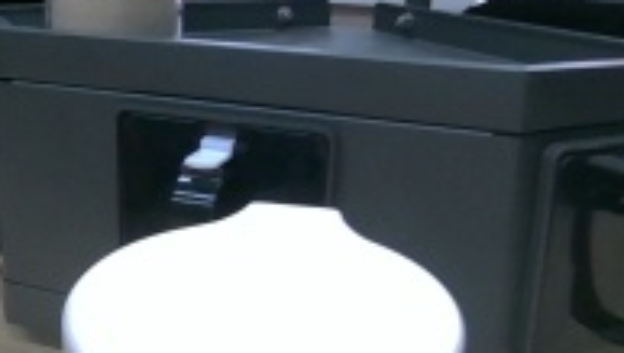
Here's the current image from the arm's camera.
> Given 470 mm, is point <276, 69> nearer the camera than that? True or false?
true
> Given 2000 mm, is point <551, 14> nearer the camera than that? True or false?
true
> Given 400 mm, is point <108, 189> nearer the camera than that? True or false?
true
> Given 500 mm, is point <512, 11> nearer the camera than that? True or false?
false
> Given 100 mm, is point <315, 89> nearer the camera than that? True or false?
false
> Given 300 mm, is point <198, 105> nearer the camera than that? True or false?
true
